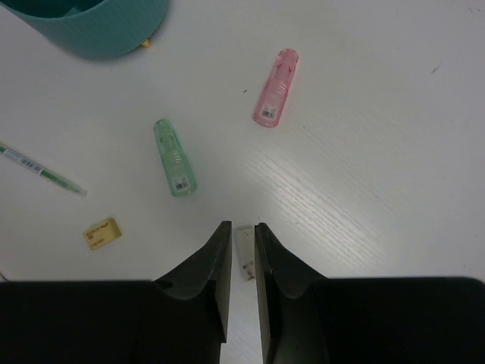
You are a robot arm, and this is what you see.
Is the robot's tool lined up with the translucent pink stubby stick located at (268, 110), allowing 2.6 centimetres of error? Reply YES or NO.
NO
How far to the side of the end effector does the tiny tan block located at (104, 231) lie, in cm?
About 14.8 centimetres left, I think.
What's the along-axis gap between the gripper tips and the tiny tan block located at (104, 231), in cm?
9.0 centimetres.
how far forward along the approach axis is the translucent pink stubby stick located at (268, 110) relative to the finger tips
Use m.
I'd say 0.180 metres.
